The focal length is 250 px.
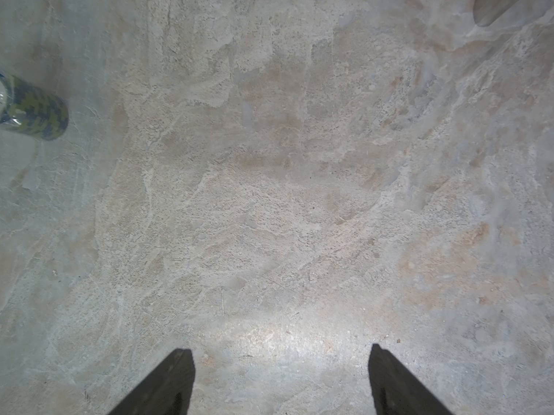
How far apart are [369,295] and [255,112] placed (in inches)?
7.34

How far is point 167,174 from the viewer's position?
8.75 inches

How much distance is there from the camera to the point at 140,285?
226mm

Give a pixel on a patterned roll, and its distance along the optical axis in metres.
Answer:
(15, 102), 0.180 metres

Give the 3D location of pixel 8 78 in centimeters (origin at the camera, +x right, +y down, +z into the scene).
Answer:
(-18.5, -8.3, 17.8)

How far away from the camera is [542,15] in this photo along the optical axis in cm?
21.0

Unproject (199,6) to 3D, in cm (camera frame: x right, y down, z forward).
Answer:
(-6.5, -15.9, 21.6)

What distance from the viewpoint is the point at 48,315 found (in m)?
0.229

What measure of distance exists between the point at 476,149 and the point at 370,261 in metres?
0.133

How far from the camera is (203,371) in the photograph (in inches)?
8.98

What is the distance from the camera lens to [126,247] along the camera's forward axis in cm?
22.5

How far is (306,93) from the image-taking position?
0.713 ft

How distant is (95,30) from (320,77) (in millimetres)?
194

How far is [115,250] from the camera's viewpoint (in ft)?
0.740

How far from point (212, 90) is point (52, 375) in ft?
0.947
